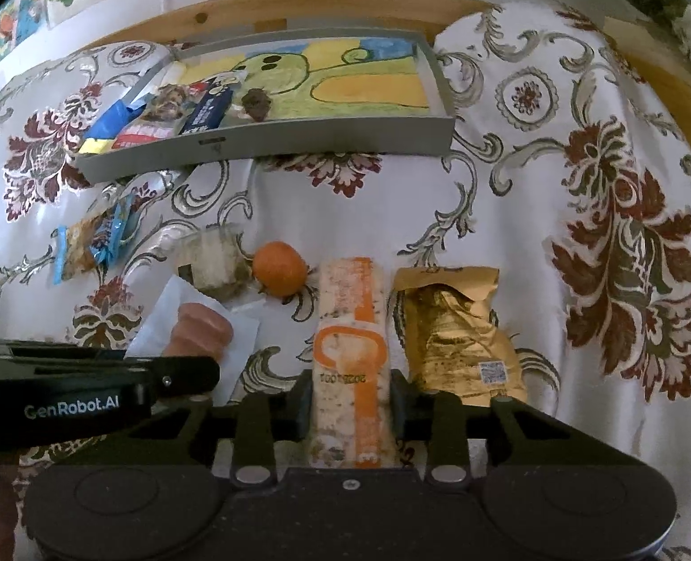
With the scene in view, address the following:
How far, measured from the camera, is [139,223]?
0.765 feet

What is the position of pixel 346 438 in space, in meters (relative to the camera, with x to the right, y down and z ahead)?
(0.000, 0.056, 0.110)

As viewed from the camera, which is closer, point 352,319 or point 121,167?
point 352,319

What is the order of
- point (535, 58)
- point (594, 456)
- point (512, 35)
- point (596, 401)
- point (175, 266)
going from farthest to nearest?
point (512, 35) → point (535, 58) → point (175, 266) → point (596, 401) → point (594, 456)

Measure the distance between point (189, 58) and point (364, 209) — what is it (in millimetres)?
392

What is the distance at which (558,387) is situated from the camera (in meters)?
0.130

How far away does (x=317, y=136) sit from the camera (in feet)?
0.767

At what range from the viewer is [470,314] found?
17.2 cm

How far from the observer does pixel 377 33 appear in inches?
13.80

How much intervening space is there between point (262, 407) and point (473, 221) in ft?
0.668

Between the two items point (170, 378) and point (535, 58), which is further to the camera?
point (535, 58)

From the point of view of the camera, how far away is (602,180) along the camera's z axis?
160 millimetres

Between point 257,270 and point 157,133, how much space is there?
0.184 meters

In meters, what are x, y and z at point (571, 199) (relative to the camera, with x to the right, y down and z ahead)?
(0.150, -0.056, 0.182)

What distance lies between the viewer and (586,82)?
181 mm

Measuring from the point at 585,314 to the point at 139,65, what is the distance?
1.779 feet

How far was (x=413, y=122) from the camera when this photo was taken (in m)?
0.219
